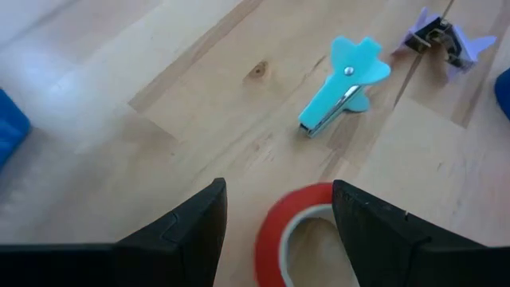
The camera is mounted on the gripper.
**Picture-wise, does getting the lilac staple remover at pixel x=443, y=38 to the turquoise claw-shaped staple remover at pixel x=341, y=86 require moving it down or up?**
Down.

**For horizontal centring in the photo, must the turquoise claw-shaped staple remover at pixel x=341, y=86 travel left or right?**
Left.

**Which lateral side of the lilac staple remover at pixel x=443, y=38, as seen in the photo, are the fingertips on?**
Left.

